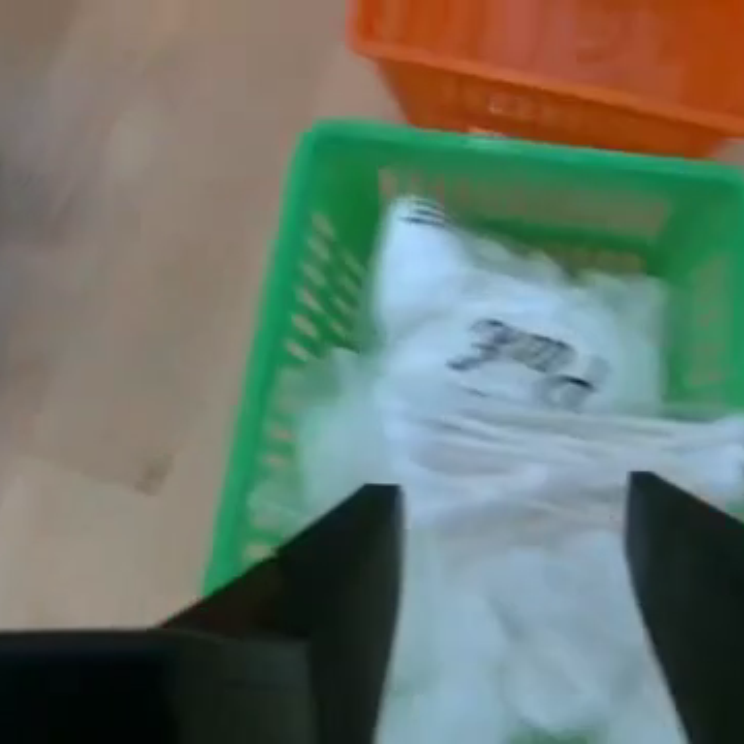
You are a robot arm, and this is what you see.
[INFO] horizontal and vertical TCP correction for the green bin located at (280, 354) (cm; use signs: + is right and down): -5.1, -0.6
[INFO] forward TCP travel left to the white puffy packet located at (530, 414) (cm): 3.7
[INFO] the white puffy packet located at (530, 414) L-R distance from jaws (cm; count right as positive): 0.7
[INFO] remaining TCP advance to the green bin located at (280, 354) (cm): 5.5
